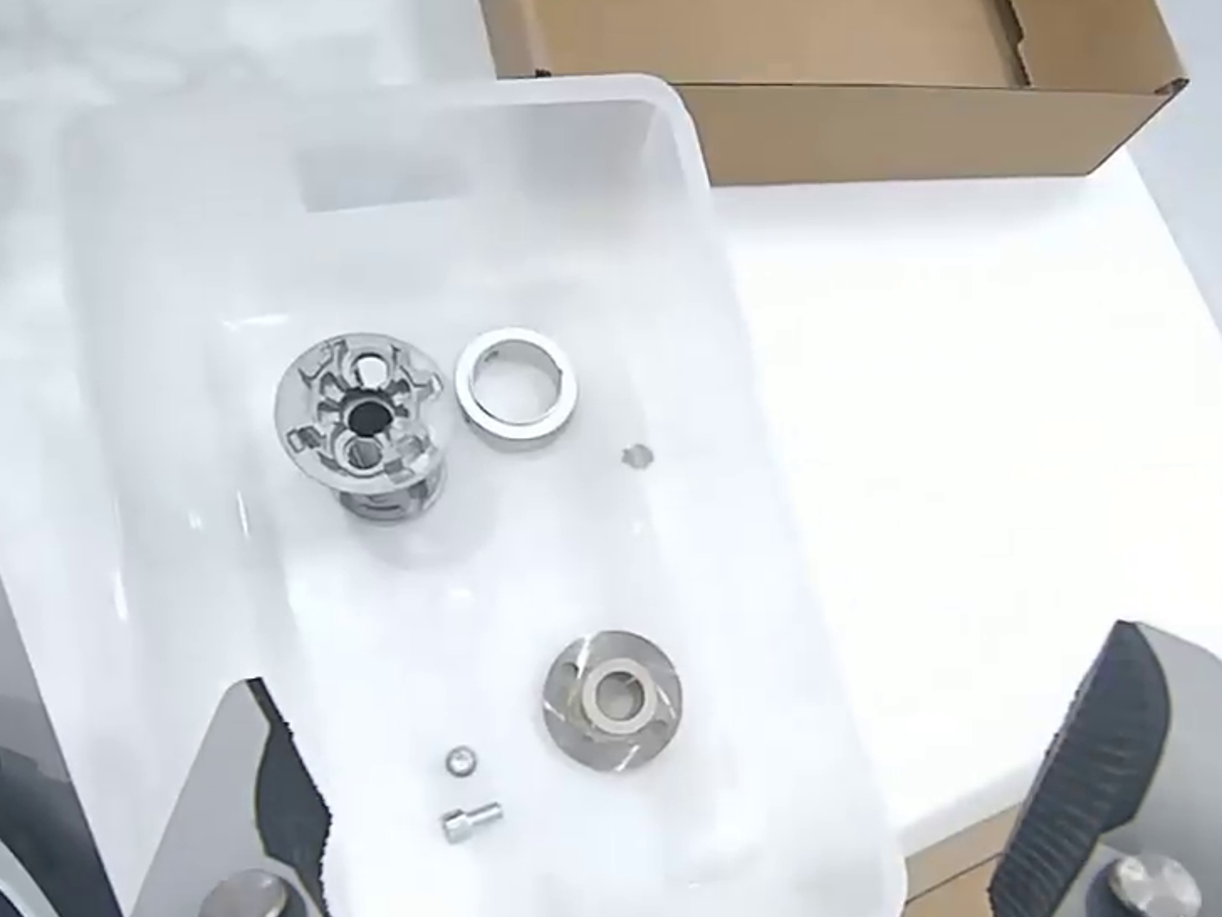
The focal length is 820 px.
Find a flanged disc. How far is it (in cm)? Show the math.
Pixel: (616, 704)
Opposite edges: (562, 750), (662, 650)
Size in the image = sqrt((662 - 562)^2 + (750 - 650)^2) = 141 px
Actual size ≈ 5.4 cm
Depth = focal length * actual size / size in the image = 820 * 5.4 / 141 = 31.4 cm
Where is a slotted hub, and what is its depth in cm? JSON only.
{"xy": [360, 427], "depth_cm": 27.7}
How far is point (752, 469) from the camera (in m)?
0.263
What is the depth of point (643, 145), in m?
0.283
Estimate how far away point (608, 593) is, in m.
0.330
